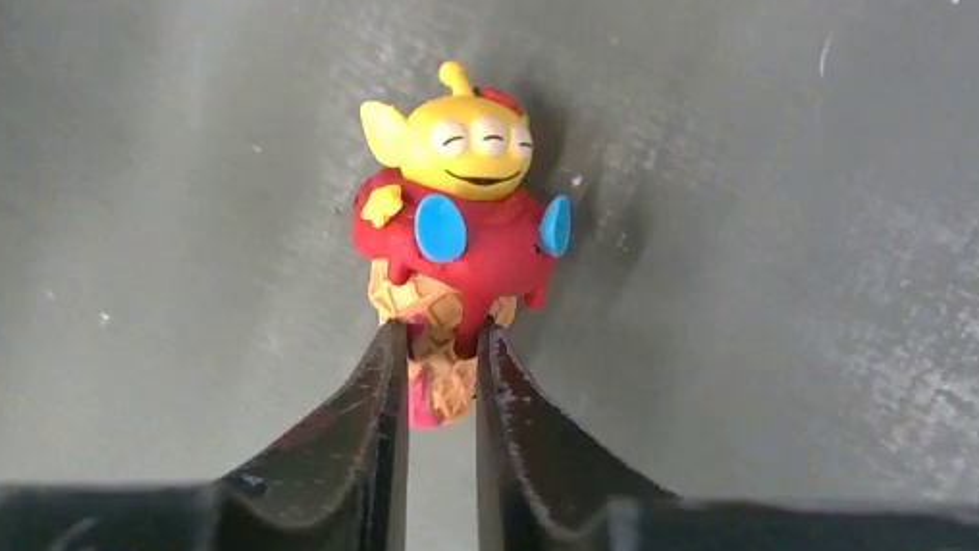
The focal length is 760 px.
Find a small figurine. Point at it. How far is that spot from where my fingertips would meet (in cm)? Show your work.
Where the fingertips would meet: pixel (449, 340), depth: about 14.9 cm
Small figurine: pixel (457, 241), depth: about 13.4 cm
Forward = object depth - fingertip depth = 13.4 - 14.9 = -1.5 cm
Right of the fingertips: about 0.2 cm
Down from the fingertips: about -1.9 cm
Total distance = sqrt(forward^2 + right^2 + down^2) = sqrt((-1.5)^2 + 0.2^2 + (-1.9)^2) = 2.4 cm
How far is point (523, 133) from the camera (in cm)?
14.3
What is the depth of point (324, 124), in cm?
18.6
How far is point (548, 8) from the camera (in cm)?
16.4
